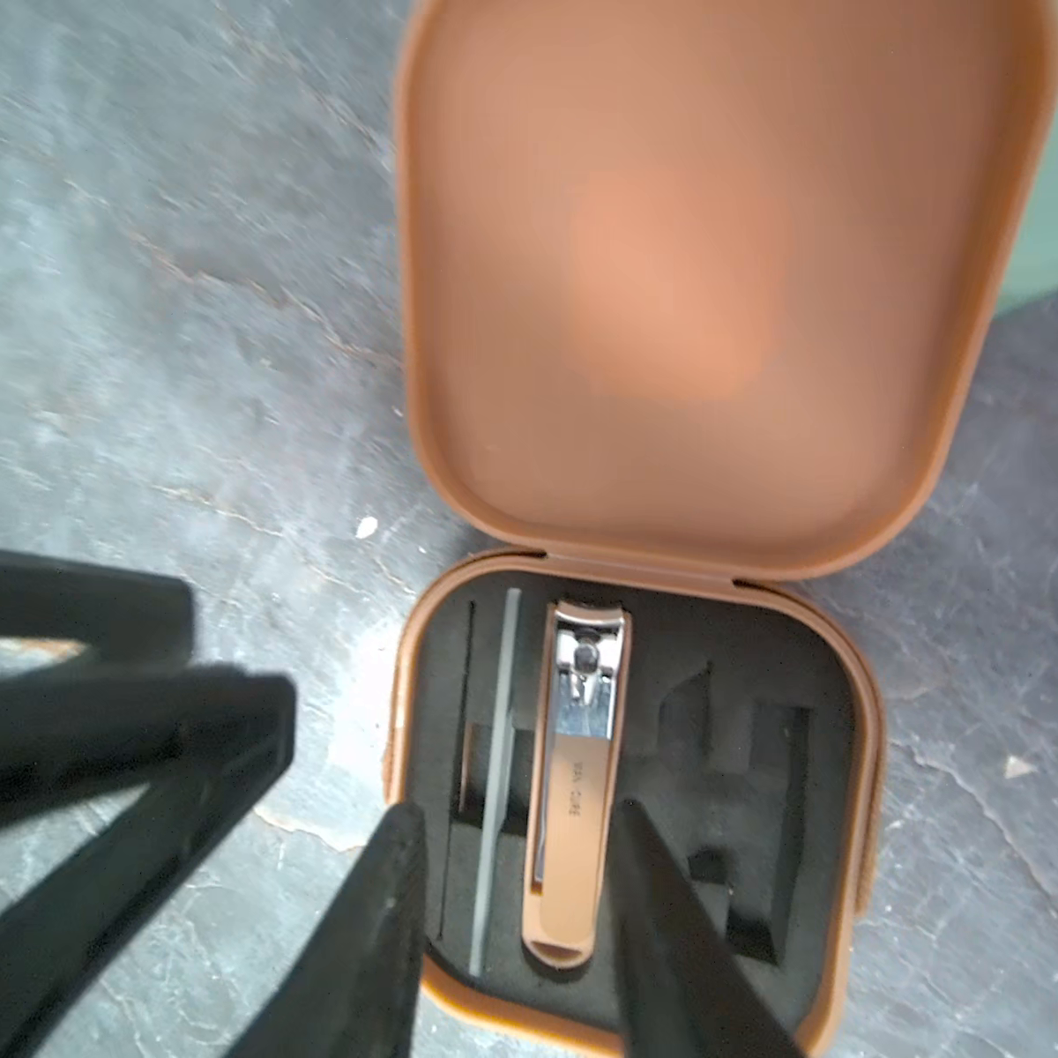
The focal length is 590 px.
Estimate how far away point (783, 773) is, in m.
0.133
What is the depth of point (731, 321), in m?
0.121
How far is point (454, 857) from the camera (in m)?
0.143
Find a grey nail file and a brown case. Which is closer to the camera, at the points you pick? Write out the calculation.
Grey nail file: at (511, 600), depth ≈ 14.0 cm
Brown case: at (711, 200), depth ≈ 11.7 cm
Compare the depths: 11.7 < 14.0
Answer: brown case
